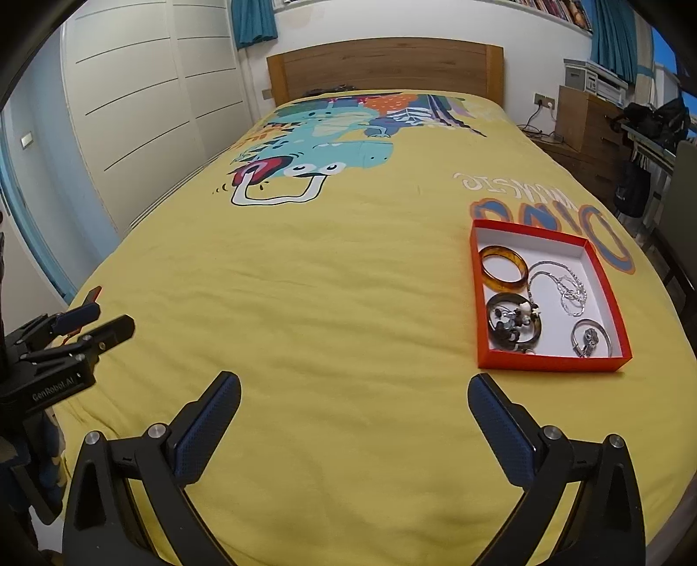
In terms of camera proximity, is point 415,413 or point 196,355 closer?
point 415,413

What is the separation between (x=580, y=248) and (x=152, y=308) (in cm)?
70.2

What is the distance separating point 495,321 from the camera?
0.887 feet

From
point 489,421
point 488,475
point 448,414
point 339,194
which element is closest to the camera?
point 489,421

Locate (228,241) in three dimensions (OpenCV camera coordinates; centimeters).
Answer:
(-22.7, -10.0, 44.2)

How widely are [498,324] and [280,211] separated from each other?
0.416 m

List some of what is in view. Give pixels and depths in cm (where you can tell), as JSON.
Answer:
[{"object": "red box", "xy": [549, 362], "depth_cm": 20.6}, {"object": "amber bangle", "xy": [504, 268]}, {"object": "wooden headboard", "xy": [384, 65]}, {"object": "silver chain necklace", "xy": [566, 283]}]

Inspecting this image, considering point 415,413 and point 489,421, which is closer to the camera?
point 489,421

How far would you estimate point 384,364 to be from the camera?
25.6 centimetres

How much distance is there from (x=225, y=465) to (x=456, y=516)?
0.212m

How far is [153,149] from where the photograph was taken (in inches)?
34.97

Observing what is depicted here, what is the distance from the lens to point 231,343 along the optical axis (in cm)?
29.9

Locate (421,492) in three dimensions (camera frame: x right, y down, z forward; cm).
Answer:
(5.3, 15.5, 16.7)

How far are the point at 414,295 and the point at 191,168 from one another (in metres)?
1.526

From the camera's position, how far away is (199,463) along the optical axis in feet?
0.210

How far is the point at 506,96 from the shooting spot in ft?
3.910

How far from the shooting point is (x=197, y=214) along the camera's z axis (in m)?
0.563

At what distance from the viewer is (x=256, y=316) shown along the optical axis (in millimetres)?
323
